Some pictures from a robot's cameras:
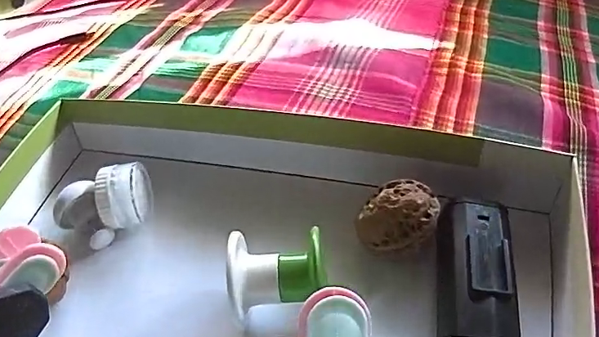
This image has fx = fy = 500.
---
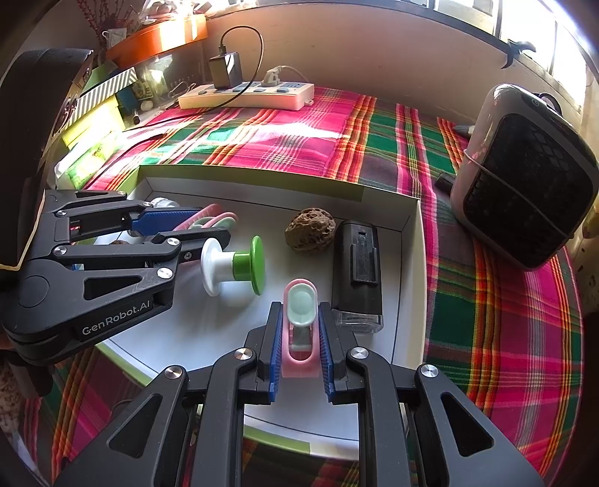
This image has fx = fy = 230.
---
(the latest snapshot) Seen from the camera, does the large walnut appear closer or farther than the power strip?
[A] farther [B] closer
B
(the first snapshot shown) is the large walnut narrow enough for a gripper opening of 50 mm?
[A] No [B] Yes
B
